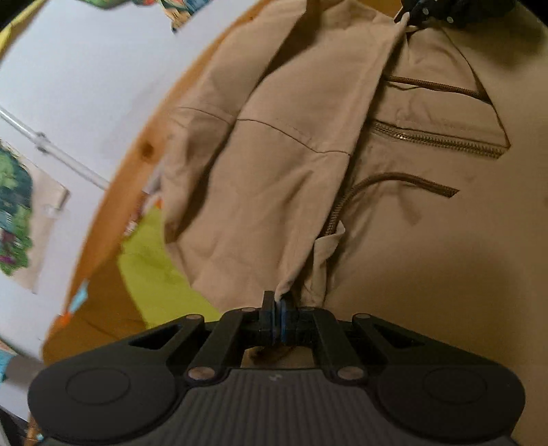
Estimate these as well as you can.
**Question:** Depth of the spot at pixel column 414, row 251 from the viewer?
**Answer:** 12.4 cm

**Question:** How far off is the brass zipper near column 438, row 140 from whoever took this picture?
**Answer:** 13.5 cm

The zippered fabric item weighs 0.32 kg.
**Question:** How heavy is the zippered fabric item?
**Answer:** 0.32 kg

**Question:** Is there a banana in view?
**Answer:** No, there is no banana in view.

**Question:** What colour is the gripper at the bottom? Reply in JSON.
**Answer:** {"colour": "black"}

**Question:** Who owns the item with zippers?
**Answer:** I can't tell from the photo who owns it.

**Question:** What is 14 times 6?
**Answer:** 84

